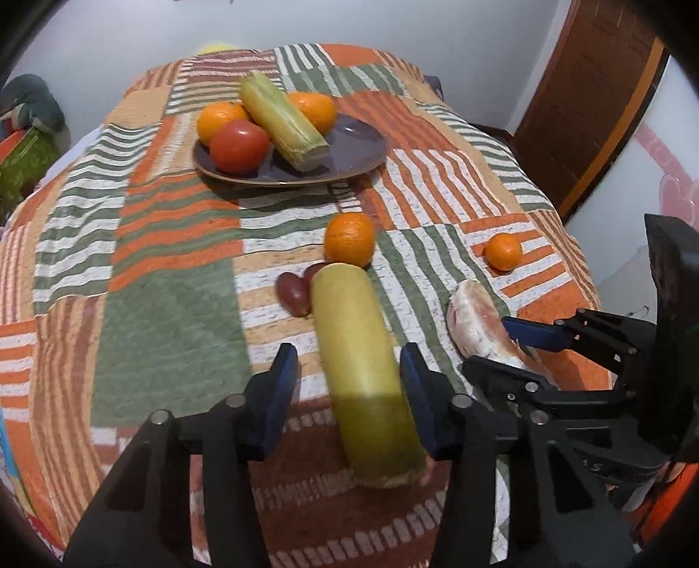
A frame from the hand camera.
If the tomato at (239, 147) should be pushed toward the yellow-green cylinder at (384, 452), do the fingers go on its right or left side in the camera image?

left

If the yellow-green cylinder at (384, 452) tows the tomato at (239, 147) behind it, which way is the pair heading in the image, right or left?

right

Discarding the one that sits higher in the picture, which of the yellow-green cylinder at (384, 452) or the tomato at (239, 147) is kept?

the yellow-green cylinder

